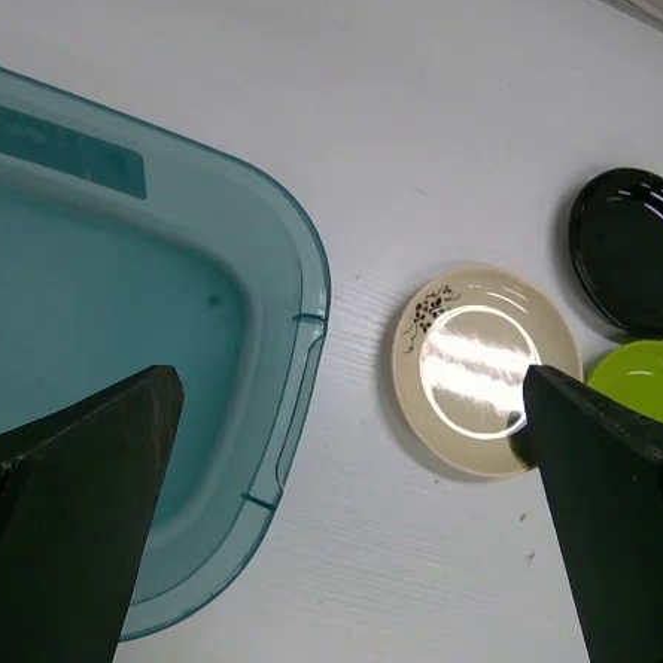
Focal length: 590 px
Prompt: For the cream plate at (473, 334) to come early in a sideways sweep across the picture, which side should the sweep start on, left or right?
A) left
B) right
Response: B

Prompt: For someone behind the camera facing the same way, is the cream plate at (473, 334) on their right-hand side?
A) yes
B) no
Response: A

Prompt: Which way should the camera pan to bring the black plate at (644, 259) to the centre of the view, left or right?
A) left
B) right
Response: B

